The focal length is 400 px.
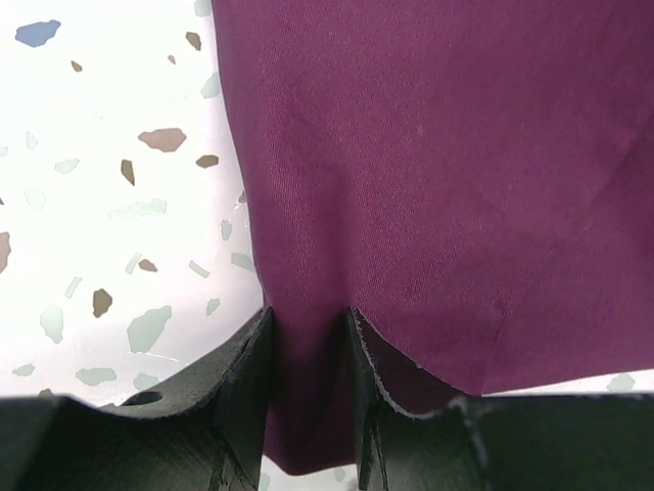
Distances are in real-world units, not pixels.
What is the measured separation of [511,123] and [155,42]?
0.169 metres

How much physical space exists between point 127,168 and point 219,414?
15.2 cm

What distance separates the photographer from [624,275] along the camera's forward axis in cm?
17.5

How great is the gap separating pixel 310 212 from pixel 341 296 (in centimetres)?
3.4

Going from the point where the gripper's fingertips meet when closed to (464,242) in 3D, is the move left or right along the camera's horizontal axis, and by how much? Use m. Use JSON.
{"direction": "right", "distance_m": 0.062}

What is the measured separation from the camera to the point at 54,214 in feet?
0.579

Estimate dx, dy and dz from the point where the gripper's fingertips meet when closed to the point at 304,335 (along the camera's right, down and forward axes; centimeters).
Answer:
(-0.3, 0.7, -0.3)

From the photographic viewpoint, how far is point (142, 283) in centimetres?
18.1

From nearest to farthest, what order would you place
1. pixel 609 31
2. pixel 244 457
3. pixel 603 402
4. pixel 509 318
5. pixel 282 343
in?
pixel 603 402 < pixel 244 457 < pixel 282 343 < pixel 509 318 < pixel 609 31

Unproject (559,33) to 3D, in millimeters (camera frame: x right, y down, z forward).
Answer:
(106, -101, 185)

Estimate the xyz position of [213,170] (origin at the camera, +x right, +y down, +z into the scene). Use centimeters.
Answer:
(-5.7, -3.7, 18.8)

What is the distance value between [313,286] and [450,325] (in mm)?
59

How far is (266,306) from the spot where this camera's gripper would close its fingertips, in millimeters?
20

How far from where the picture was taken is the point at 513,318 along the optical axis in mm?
166

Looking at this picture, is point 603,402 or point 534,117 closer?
point 603,402

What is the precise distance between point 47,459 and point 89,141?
0.186m

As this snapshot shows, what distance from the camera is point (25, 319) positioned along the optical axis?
0.172 m

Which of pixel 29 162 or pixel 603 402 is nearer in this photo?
pixel 603 402

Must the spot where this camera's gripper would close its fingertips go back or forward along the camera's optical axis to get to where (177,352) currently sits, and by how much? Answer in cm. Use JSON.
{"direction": "forward", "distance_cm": 3.3}

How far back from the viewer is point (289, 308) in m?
0.145

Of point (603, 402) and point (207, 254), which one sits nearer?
point (603, 402)

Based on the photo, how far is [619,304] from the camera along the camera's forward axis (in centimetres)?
17.4

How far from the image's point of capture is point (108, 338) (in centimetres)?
17.7

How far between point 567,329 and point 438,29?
0.475 feet

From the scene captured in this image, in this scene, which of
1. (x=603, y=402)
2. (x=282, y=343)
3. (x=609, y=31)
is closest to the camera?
(x=603, y=402)

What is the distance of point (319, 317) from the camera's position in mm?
148

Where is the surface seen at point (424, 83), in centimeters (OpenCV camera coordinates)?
(4.0, -7.3, 17.4)
